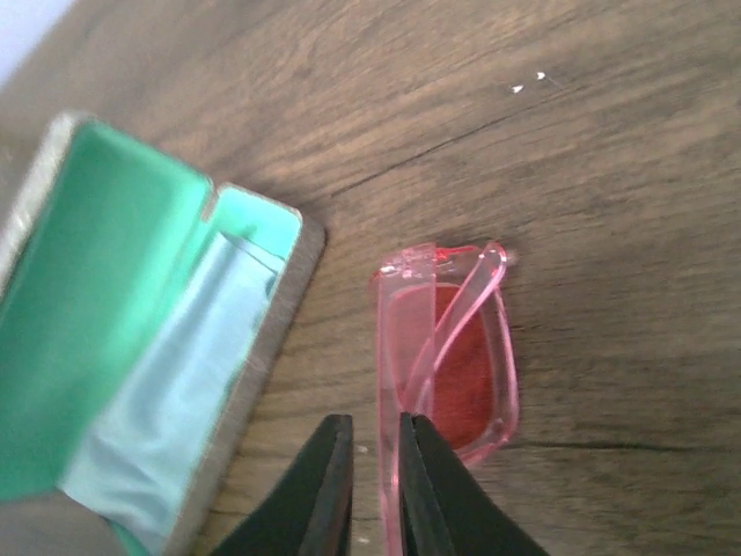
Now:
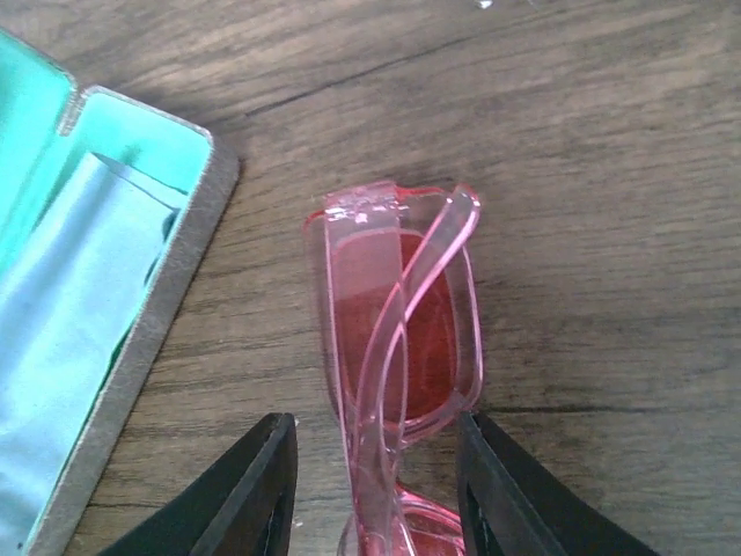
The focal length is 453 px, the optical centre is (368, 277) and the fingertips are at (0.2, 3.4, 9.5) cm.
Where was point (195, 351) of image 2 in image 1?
[289, 387]
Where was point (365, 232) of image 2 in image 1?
[412, 286]
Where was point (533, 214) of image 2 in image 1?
[561, 265]
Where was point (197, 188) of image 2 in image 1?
[290, 255]
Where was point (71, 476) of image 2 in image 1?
[197, 483]
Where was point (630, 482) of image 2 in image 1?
[663, 522]
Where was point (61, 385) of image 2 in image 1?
[194, 411]
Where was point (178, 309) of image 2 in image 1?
[278, 353]
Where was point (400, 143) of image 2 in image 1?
[448, 209]
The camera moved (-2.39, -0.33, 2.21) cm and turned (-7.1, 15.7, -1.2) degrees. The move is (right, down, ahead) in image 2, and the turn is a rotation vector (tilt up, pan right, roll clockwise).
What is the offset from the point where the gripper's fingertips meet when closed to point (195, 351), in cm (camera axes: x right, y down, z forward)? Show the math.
Same point in image 1: (289, 387)
Lens distortion: small
Corrected for the turn = (289, 387) rotated by (7.1, -15.7, 1.2) degrees = (153, 333)
Disparity in x = 153 − 195 = -42 px
Pixels from centre = 153 − 368 = -215 px
Depth = (focal length × move right − pixels from centre × move ahead) ÷ disparity = (453 × (-2.39) − (-215) × 2.21) ÷ (-42) = (-1082.67 − (-475.15)) ÷ (-42) = -607.52 ÷ (-42) = 14.5 cm
Right of the camera = (x − centre x) × depth ÷ focal length = (195 − 368) × 14.5 ÷ 453 = -5.5 cm
Down from the camera = (y − centre y) × depth ÷ focal length = (351 − 277) × 14.5 ÷ 453 = 2.4 cm
Offset = (right, down, depth) − fingertips = (-5.5, 2.4, 14.5) − (0.2, 3.4, 9.5) = (-5.7, -1.0, 5.0) cm
If I closed now, would that point be between the fingertips? no
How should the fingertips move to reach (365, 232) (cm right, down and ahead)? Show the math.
Same point in image 1: (412, 286)
Lens distortion: small
Corrected for the turn = (412, 286) rotated by (7.1, -15.7, 1.2) degrees = (287, 229)
Disparity in x = 287 − 365 = -78 px
Pixels from centre = 287 − 368 = -81 px
Depth = (focal length × move right − pixels from centre × move ahead) ÷ disparity = (453 × (-2.39) − (-81) × 2.21) ÷ (-78) = (-1082.67 − (-179.01)) ÷ (-78) = -903.66 ÷ (-78) = 11.6 cm
Right of the camera = (x − centre x) × depth ÷ focal length = (365 − 368) × 11.6 ÷ 453 = -0.1 cm
Down from the camera = (y − centre y) × depth ÷ focal length = (232 − 277) × 11.6 ÷ 453 = -1.2 cm
Offset = (right, down, depth) − fingertips = (-0.1, -1.2, 11.6) − (0.2, 3.4, 9.5) = (-0.3, -4.6, 2.1) cm
If I closed now, would that point be between the fingertips? no
